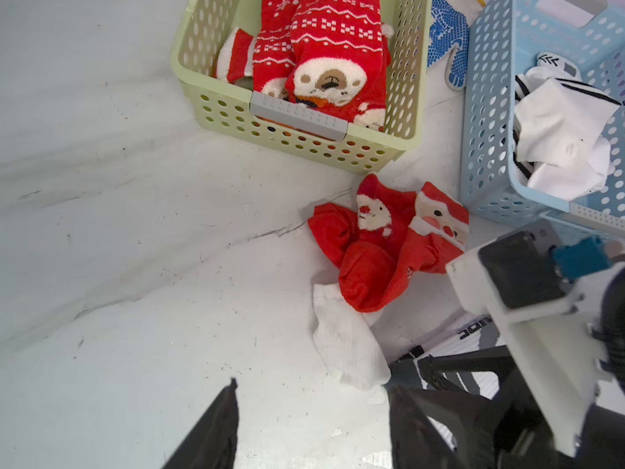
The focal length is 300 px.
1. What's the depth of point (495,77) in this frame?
Its depth is about 32.9 centimetres.
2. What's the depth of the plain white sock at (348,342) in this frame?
Its depth is about 25.4 centimetres.
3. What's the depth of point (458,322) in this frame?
Its depth is about 30.2 centimetres.
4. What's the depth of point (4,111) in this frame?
Its depth is about 26.9 centimetres.
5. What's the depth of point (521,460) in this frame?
Its depth is about 12.4 centimetres.
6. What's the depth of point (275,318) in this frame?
Its depth is about 27.4 centimetres.
